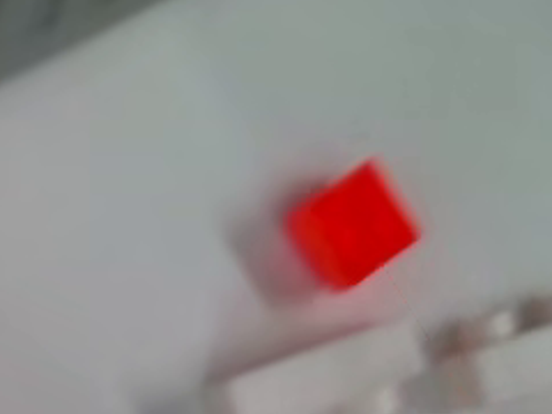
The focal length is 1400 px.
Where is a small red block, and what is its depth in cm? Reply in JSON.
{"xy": [350, 226], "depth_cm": 23.4}
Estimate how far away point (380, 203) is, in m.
0.235
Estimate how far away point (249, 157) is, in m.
0.240
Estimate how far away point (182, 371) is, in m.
0.229
